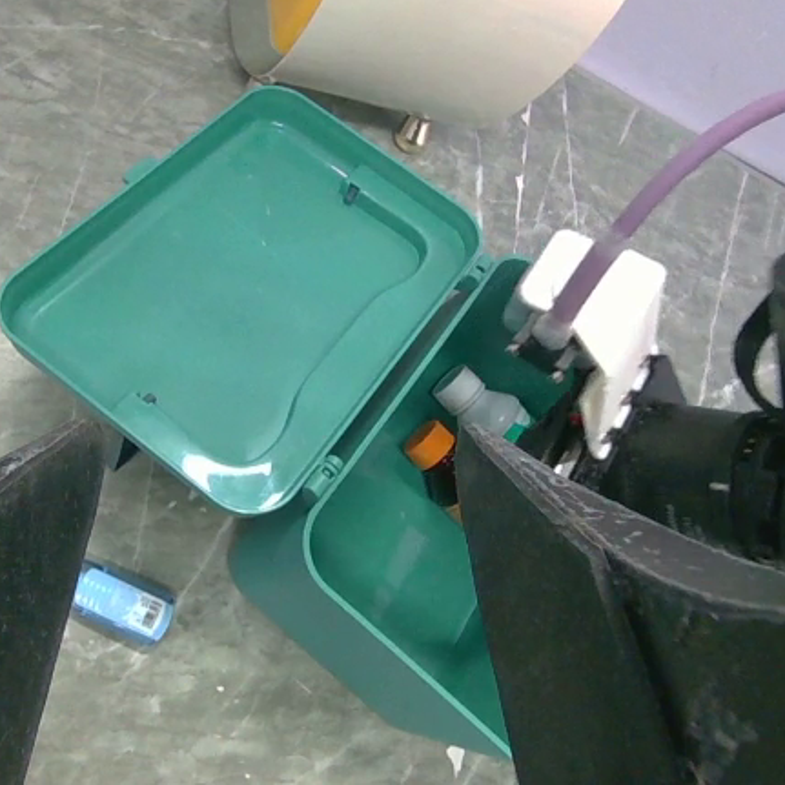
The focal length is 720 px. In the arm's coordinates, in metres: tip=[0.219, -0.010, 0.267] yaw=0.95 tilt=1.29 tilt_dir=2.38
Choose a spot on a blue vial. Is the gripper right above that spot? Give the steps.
Blue vial: at (128, 607)
Spot straight below the gripper: (110, 560)
Error right in the image ≈ 0.008 m
Error up in the image ≈ -0.024 m
Image right, in the arm's axes = (cos(yaw), sin(yaw)) = (cos(0.95), sin(0.95)) = (0.582, 0.813)
Image up, in the arm's axes = (-sin(yaw), cos(yaw)) = (-0.813, 0.582)
Move = error right × image right + error up × image up = 0.008 × (0.582, 0.813) + (-0.024) × (-0.813, 0.582) = (0.024, -0.007) m
New position = tip + move = (0.219, -0.010) + (0.024, -0.007) = (0.243, -0.017) m
Length of the move = √(0.024² + (-0.007)²) = 0.025 m
Lined up (within 0.02 m)? 0.025 ≥ 0.02, so no
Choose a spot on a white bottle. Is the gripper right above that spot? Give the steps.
White bottle: at (459, 392)
Spot straight below the gripper: (110, 560)
Error right in the image ≈ 0.198 m
Error up in the image ≈ 0.108 m
Image right, in the arm's axes = (cos(yaw), sin(yaw)) = (cos(0.95), sin(0.95)) = (0.582, 0.813)
Image up, in the arm's axes = (-sin(yaw), cos(yaw)) = (-0.813, 0.582)
Move = error right × image right + error up × image up = 0.198 × (0.582, 0.813) + 0.108 × (-0.813, 0.582) = (0.027, 0.224) m
New position = tip + move = (0.219, -0.010) + (0.027, 0.224) = (0.246, 0.214) m
Length of the move = √(0.027² + 0.224²) = 0.226 m
Lined up (within 0.02 m)? 0.226 ≥ 0.02, so no
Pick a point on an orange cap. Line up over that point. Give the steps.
Orange cap: at (430, 443)
Spot straight below the gripper: (110, 560)
Error right in the image ≈ 0.174 m
Error up in the image ≈ 0.071 m
Image right, in the arm's axes = (cos(yaw), sin(yaw)) = (cos(0.95), sin(0.95)) = (0.582, 0.813)
Image up, in the arm's axes = (-sin(yaw), cos(yaw)) = (-0.813, 0.582)
Move = error right × image right + error up × image up = 0.174 × (0.582, 0.813) + 0.071 × (-0.813, 0.582) = (0.044, 0.183) m
New position = tip + move = (0.219, -0.010) + (0.044, 0.183) = (0.263, 0.173) m
Length of the move = √(0.044² + 0.183²) = 0.188 m
Lined up to begin with (within 0.02 m)? 0.188 ≥ 0.02, so no
